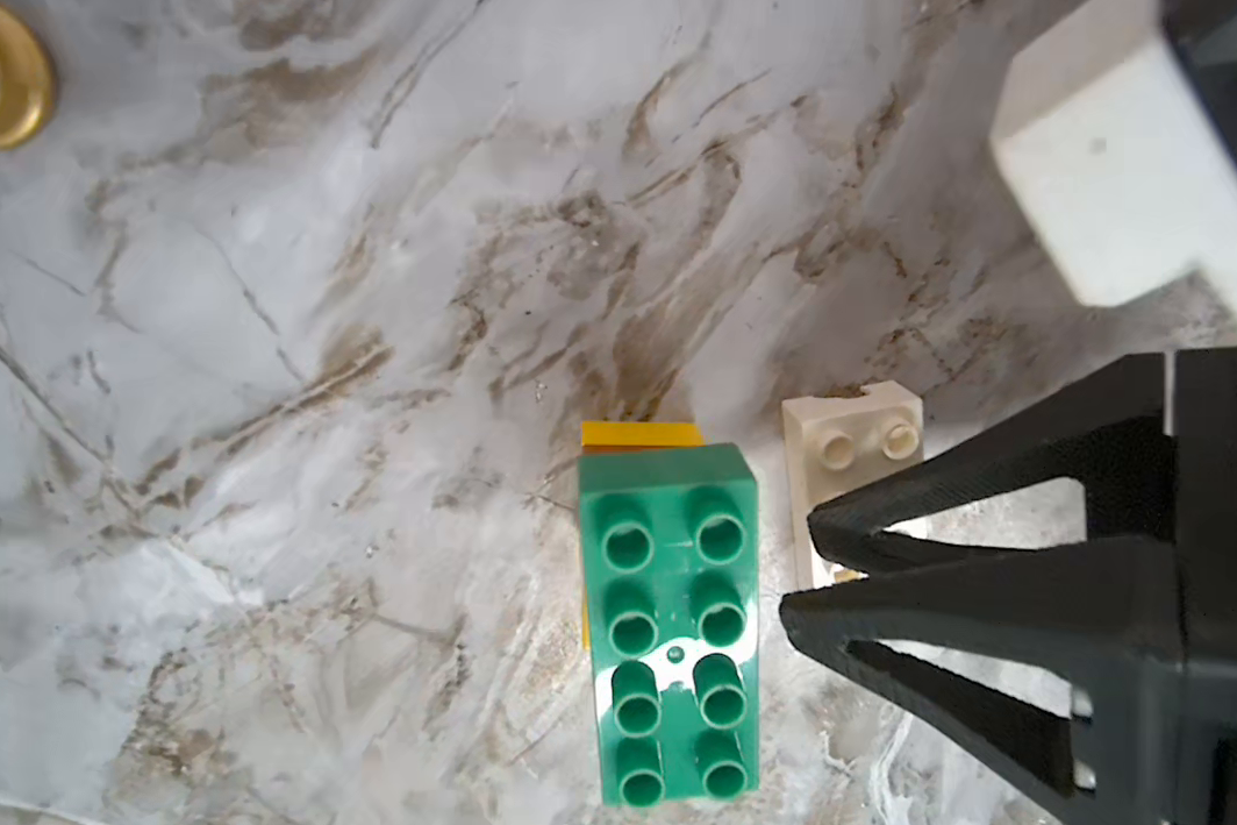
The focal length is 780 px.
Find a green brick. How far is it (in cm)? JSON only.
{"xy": [667, 505], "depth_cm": 14.3}
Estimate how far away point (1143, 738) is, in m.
0.128
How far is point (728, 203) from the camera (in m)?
0.203
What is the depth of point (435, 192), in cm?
19.8
